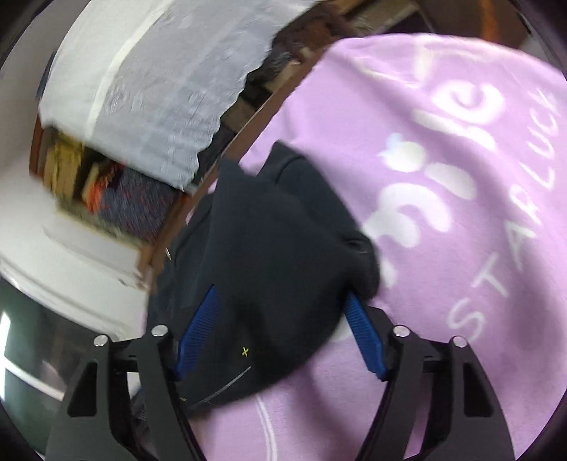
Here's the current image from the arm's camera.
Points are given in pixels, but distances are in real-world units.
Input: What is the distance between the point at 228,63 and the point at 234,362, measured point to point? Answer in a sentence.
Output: The distance of the point at 228,63 from the point at 234,362 is about 105.9 cm.
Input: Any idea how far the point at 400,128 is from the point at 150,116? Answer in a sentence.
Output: distance from the point at 400,128 to the point at 150,116 is roughly 104.8 cm
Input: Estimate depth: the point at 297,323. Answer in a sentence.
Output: From the look of it, the point at 297,323 is 10.9 cm from the camera.
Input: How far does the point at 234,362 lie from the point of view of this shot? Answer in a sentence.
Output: The point at 234,362 sits 11.9 cm from the camera.
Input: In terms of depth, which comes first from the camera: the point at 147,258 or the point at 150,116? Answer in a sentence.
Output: Between the point at 147,258 and the point at 150,116, the one closer to the camera is the point at 150,116.
